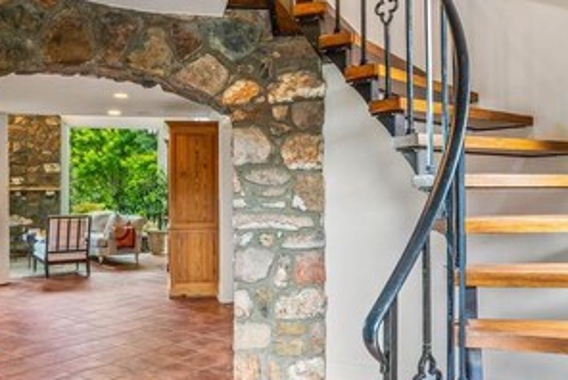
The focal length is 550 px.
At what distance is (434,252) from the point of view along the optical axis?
303 cm

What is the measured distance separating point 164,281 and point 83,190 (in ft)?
14.7

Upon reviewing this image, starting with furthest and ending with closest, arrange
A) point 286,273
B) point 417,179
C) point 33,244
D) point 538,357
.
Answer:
point 33,244
point 286,273
point 538,357
point 417,179

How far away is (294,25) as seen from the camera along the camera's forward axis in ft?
9.56

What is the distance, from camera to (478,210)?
2915 millimetres

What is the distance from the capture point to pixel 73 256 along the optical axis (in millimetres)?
7451

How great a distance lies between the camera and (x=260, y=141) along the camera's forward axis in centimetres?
327

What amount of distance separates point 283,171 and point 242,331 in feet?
3.22

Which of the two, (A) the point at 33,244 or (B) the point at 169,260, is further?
(A) the point at 33,244

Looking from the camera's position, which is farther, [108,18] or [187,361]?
[187,361]

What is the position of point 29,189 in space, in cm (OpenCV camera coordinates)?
(-468, -1, 1007)

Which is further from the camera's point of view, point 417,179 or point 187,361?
point 187,361

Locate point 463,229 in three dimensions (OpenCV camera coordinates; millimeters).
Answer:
(509, 113, 1566)

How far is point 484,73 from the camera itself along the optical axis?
2.98 metres

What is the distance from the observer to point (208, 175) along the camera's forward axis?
237 inches

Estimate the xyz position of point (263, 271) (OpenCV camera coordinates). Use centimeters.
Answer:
(-12, 49, 326)

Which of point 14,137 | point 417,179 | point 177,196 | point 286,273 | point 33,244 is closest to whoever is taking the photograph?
point 417,179

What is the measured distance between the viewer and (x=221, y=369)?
142 inches

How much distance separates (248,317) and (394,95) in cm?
164

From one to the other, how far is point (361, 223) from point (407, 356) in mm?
800

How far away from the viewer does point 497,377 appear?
2.80 meters

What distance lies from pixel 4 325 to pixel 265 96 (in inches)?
130

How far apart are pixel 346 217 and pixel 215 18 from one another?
1381mm
